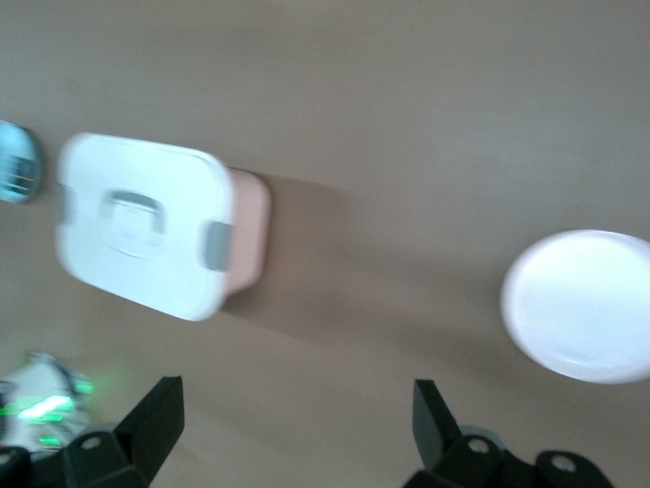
What's the camera depth reading for the point at (x=573, y=273)? Answer: 0.476 meters.
quick q: the point at (x=63, y=385) under 0.5 meters from the cam? (Y/N) Answer: N.
In this picture, how far from the camera is the point at (x=447, y=293)? Answer: 0.550 meters.
Given 1.3 meters, is the point at (x=438, y=275) nearer the camera than that? (Y/N) Answer: Y.
How long would a straight line from the point at (x=447, y=293) to the point at (x=438, y=275) be? Answer: 0.028 meters.
How much distance lies between the point at (x=81, y=467) and the point at (x=573, y=273), point to point? Answer: 0.523 meters.
What's the range from the camera to the point at (x=450, y=299)? Answer: 0.549 meters.
what is distance of the point at (x=81, y=467) to the camera Answer: 0.097 meters.
